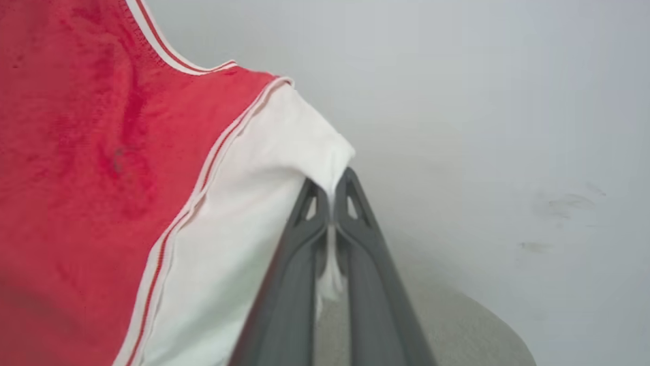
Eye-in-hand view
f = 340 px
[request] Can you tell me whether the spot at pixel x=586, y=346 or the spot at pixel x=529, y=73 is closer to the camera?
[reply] spot at pixel x=529, y=73
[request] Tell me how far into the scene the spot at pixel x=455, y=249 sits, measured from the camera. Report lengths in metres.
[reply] 0.649
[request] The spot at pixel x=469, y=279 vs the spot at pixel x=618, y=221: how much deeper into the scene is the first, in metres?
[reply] 0.158
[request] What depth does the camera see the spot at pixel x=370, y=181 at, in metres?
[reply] 0.632
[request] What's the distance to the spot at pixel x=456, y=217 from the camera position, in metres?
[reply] 0.612
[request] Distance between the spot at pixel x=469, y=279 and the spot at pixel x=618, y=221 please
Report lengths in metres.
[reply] 0.272
